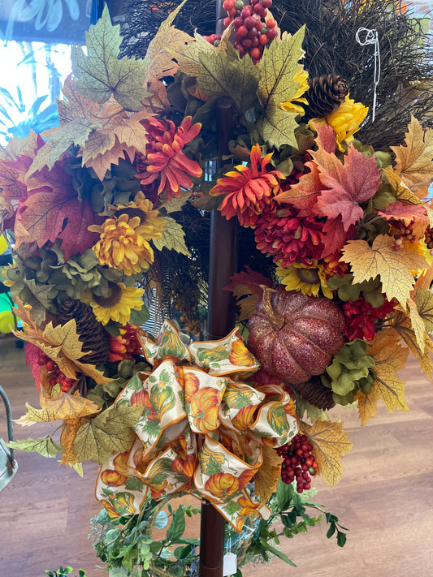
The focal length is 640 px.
Estimate the glittery burgundy pumpkin's real width, not how big it looks in the image. (in mm) 118 millimetres.
will need to grip the pumpkin print ribbon, how wide is it
(in mm) 246 millimetres.
What gripper opening do I need for the red maple leaf at x=54, y=213 in mm? 105 millimetres.
What is the real-world size of the pine cone at x=87, y=330 at its longest in mm? 89 millimetres.
